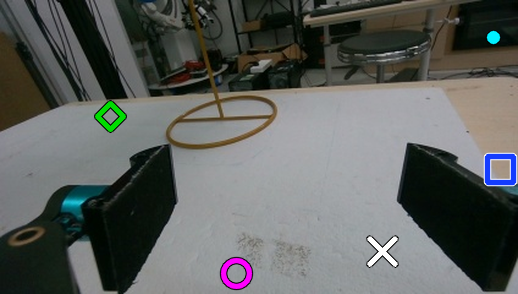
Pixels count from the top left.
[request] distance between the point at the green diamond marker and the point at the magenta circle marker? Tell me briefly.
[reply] roughly 0.459m
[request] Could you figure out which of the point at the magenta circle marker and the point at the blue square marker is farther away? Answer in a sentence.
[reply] I think the point at the blue square marker.
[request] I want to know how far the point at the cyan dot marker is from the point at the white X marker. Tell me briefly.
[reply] Close to 2.601m.
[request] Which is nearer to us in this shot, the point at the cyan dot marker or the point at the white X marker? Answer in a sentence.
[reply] It looks like the point at the white X marker is nearer.
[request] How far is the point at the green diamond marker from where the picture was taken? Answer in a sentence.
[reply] Its depth is about 0.508m.
